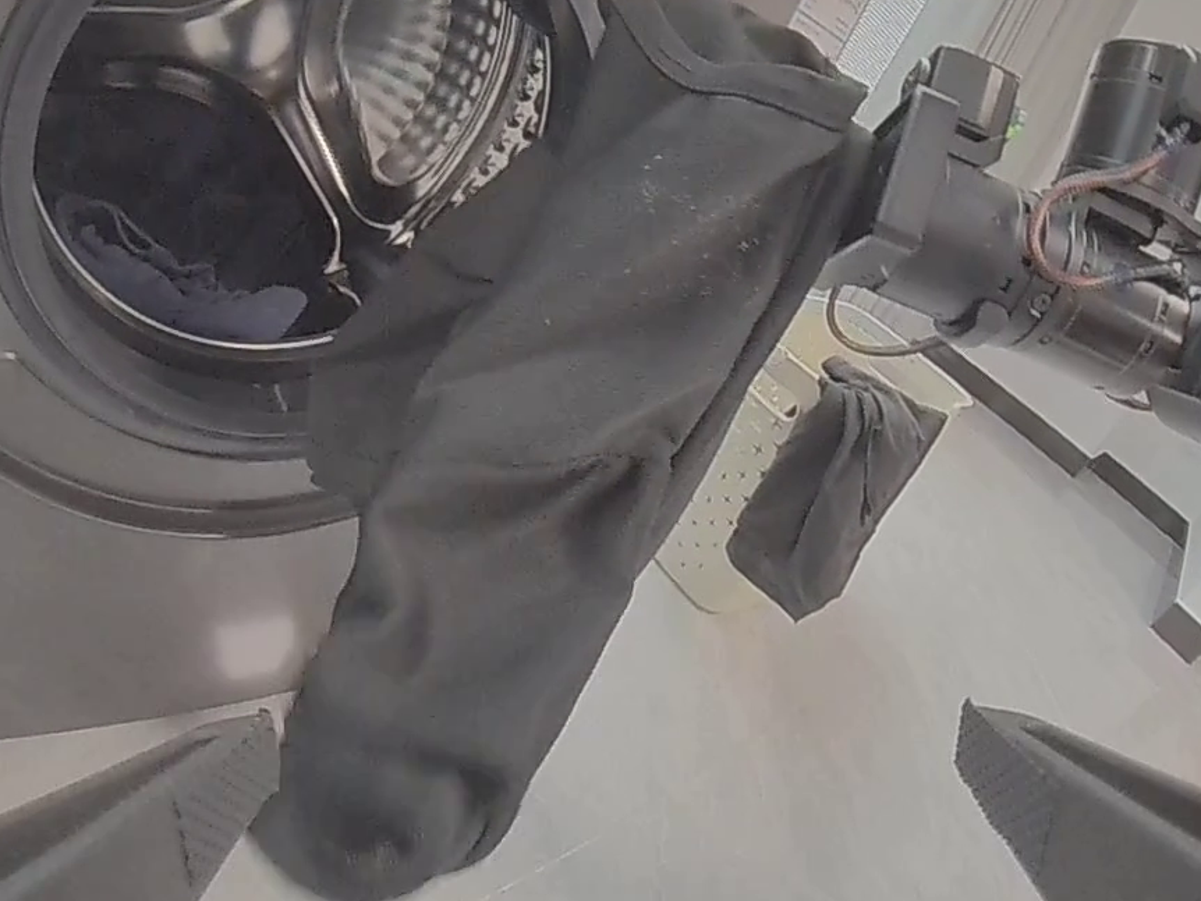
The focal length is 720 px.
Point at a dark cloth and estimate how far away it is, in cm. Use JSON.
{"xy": [867, 437], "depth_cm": 70.1}
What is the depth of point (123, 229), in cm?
41.4
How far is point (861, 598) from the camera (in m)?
1.06
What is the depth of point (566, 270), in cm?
19.7
